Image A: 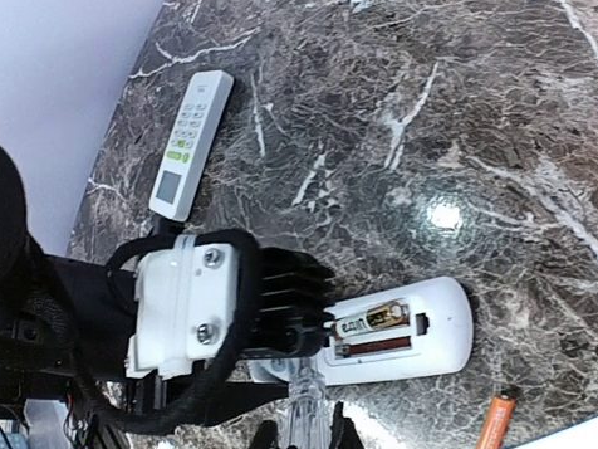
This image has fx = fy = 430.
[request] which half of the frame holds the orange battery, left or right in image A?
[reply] Right
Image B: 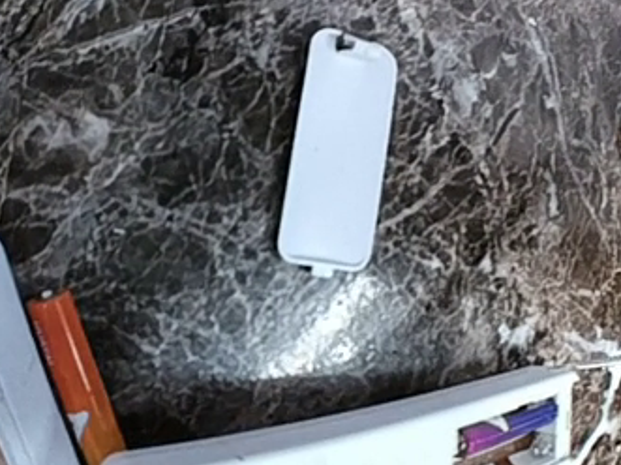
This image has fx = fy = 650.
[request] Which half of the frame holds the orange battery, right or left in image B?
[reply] Left
